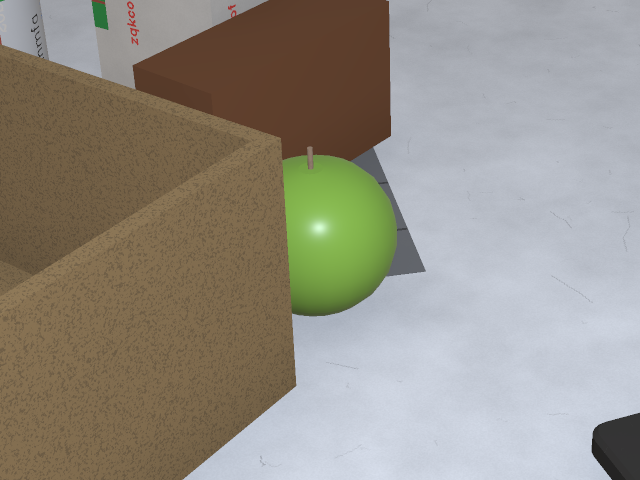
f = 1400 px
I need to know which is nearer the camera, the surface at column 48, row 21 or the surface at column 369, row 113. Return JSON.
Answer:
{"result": "surface at column 369, row 113"}
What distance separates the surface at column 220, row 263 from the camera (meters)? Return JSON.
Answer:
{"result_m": 0.529}
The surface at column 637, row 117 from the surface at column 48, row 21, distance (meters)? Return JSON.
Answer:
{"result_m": 0.401}
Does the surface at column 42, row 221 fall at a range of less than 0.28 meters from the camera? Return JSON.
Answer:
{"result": false}
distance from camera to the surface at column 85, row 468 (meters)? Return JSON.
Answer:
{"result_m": 0.501}
